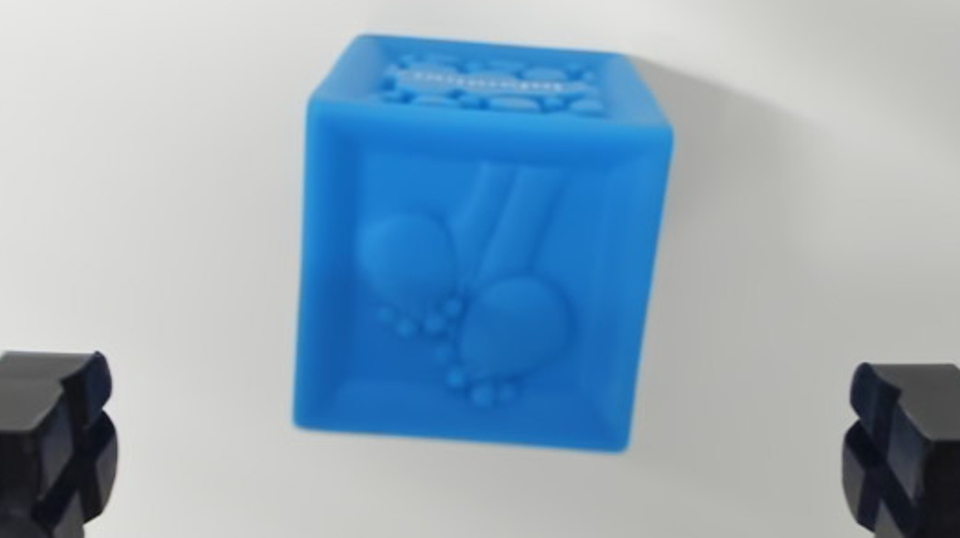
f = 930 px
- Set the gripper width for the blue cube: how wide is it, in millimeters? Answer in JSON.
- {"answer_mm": 54}
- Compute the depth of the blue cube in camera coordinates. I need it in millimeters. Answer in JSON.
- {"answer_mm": 143}
